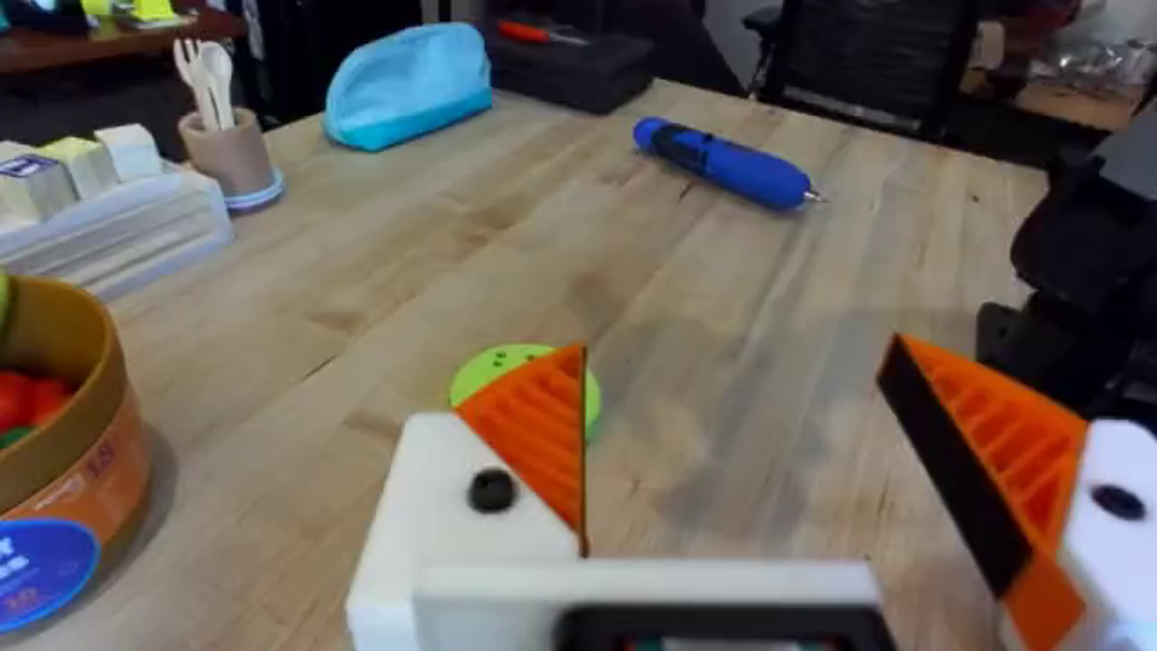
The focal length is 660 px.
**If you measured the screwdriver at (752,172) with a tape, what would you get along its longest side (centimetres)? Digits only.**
21.2

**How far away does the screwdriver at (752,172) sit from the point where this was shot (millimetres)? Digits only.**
639

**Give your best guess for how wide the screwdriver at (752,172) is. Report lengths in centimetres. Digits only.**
4.2

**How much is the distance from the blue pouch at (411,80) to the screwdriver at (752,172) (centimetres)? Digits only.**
36.9

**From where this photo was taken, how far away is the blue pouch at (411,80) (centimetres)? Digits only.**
70.0

